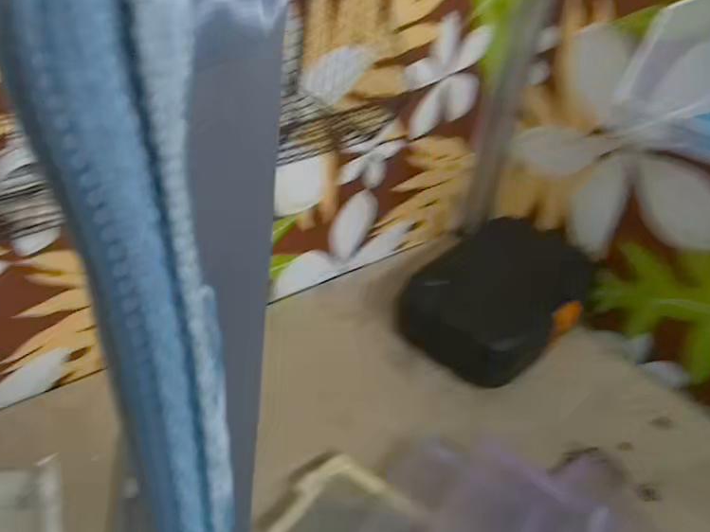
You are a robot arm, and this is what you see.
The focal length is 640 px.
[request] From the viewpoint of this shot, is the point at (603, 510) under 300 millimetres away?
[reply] no
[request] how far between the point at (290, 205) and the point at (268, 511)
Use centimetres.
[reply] 32.5
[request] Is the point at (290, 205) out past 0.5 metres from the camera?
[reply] yes
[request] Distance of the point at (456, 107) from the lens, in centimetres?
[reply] 87.7
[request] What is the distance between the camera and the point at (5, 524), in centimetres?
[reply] 31.4
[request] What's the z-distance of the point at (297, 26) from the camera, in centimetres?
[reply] 61.9
